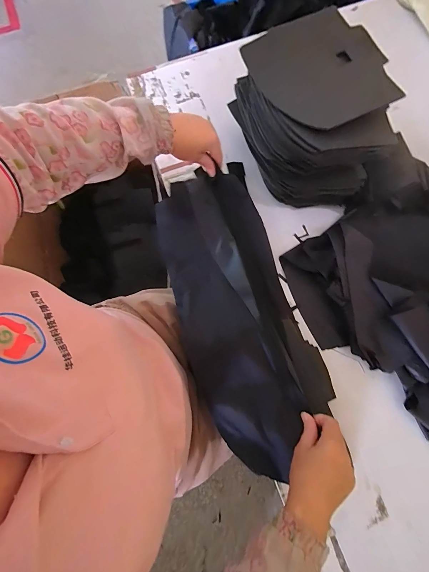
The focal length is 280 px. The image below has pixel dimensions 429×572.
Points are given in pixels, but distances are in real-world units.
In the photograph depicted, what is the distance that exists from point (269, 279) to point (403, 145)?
0.342 meters

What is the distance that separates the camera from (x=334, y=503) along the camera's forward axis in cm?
34.7

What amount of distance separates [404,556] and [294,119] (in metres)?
0.694

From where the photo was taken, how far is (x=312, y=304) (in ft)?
1.704

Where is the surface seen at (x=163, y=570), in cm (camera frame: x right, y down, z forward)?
(-19.1, 107.8, 106.5)

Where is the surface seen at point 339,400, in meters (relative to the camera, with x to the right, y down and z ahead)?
(0.216, 0.198, 0.486)

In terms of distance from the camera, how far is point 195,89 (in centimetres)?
64.1

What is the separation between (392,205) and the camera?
1.754 feet

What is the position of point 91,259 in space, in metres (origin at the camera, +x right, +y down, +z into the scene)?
(-0.461, -0.100, 1.054)

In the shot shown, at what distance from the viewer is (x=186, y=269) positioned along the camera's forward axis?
54.8 centimetres

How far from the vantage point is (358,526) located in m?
0.448

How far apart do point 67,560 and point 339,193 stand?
0.591 metres

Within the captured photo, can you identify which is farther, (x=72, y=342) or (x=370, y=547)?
(x=370, y=547)

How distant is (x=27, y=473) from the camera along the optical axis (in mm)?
185

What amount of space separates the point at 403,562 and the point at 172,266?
0.603 metres

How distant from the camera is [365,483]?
46.2 centimetres

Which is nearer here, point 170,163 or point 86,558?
point 86,558

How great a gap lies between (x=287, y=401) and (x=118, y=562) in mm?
296

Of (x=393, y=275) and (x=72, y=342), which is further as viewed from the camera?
(x=393, y=275)

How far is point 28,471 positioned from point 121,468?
87 millimetres

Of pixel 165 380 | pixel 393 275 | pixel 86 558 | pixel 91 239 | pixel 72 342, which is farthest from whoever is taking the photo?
pixel 91 239

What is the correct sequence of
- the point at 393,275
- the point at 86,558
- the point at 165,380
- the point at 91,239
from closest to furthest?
the point at 86,558, the point at 165,380, the point at 393,275, the point at 91,239

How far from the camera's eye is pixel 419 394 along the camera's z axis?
0.466m
